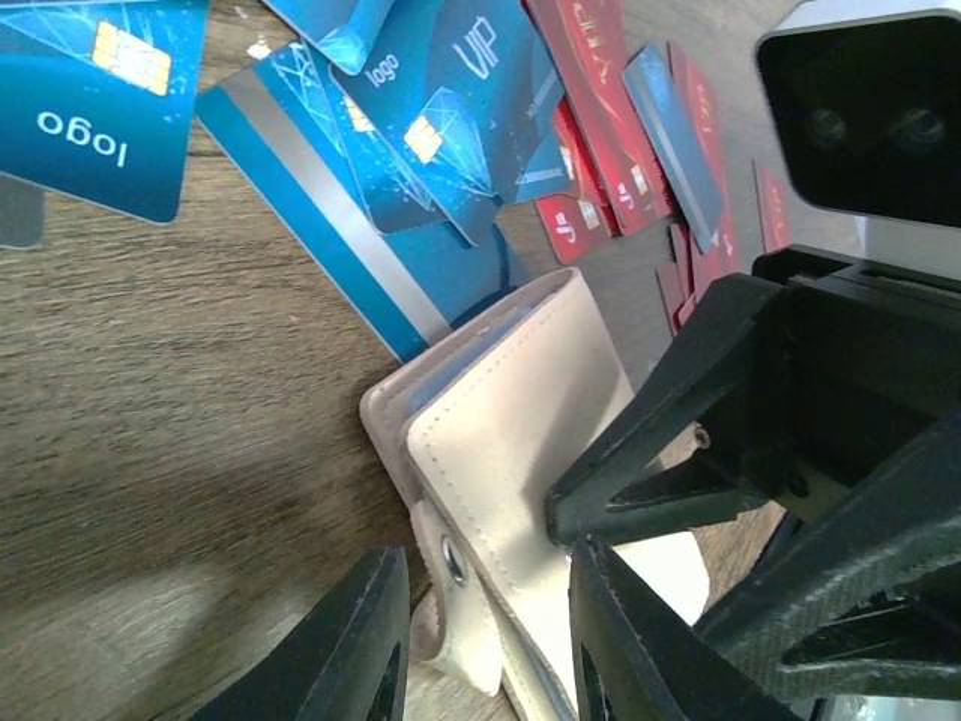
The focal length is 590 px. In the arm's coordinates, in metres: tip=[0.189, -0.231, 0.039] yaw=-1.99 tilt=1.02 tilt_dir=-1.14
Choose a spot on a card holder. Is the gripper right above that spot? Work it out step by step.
Card holder: at (478, 424)
Going straight down, the gripper lands at: (433, 575)
Gap right in the image ≈ 0.013 m
Gap up in the image ≈ 0.029 m
Image right, in the arm's axes = (cos(yaw), sin(yaw)) = (cos(-1.99), sin(-1.99)) = (-0.407, -0.913)
Image up, in the arm's axes = (-sin(yaw), cos(yaw)) = (0.913, -0.407)
Move = gap right * image right + gap up * image up = 0.013 * (-0.407, -0.913) + 0.029 * (0.913, -0.407) = (0.021, -0.024) m
New position = tip + move = (0.189, -0.231) + (0.021, -0.024) = (0.210, -0.255) m
Distance to move = sqrt(0.021^2 + (-0.024)^2) = 0.032 m
Lined up (within 0.02 m)? 0.032 >= 0.02, so no
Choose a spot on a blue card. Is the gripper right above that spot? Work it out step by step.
Blue card: at (101, 75)
Going straight down, the gripper lands at: (433, 575)
Gap right in the image ≈ -0.059 m
Gap up in the image ≈ 0.078 m
Image right, in the arm's axes = (cos(yaw), sin(yaw)) = (cos(-1.99), sin(-1.99)) = (-0.407, -0.913)
Image up, in the arm's axes = (-sin(yaw), cos(yaw)) = (0.913, -0.407)
Move = gap right * image right + gap up * image up = -0.059 * (-0.407, -0.913) + 0.078 * (0.913, -0.407) = (0.095, 0.022) m
New position = tip + move = (0.189, -0.231) + (0.095, 0.022) = (0.284, -0.209) m
Distance to move = sqrt(0.095^2 + 0.022^2) = 0.098 m
Lined up (within 0.02 m)? 0.098 >= 0.02, so no
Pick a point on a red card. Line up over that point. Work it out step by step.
Red card: at (581, 30)
Going straight down, the gripper lands at: (433, 575)
Gap right in the image ≈ 0.076 m
Gap up in the image ≈ 0.180 m
Image right, in the arm's axes = (cos(yaw), sin(yaw)) = (cos(-1.99), sin(-1.99)) = (-0.407, -0.913)
Image up, in the arm's axes = (-sin(yaw), cos(yaw)) = (0.913, -0.407)
Move = gap right * image right + gap up * image up = 0.076 * (-0.407, -0.913) + 0.180 * (0.913, -0.407) = (0.133, -0.143) m
New position = tip + move = (0.189, -0.231) + (0.133, -0.143) = (0.322, -0.374) m
Distance to move = sqrt(0.133^2 + (-0.143)^2) = 0.195 m
Lined up before moving (within 0.02 m)? 0.195 >= 0.02, so no
